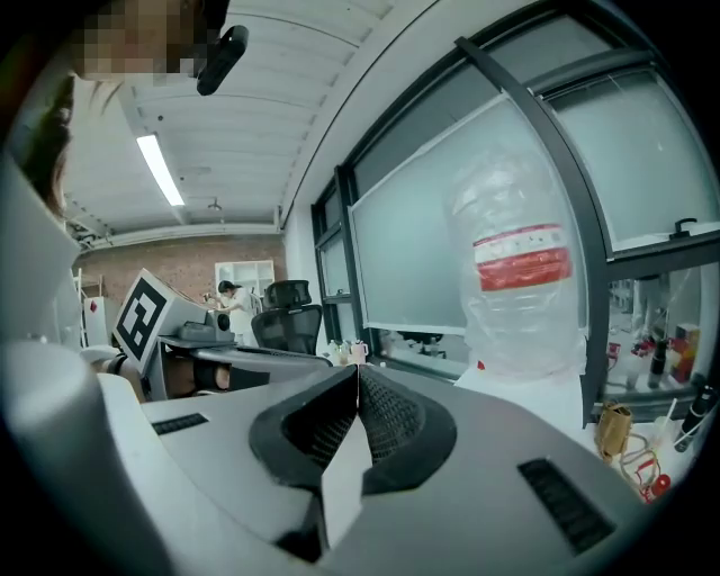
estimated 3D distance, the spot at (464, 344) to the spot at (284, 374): 121 centimeters
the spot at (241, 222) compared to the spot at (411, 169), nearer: The spot at (411, 169)
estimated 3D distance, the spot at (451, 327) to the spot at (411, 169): 111 centimeters
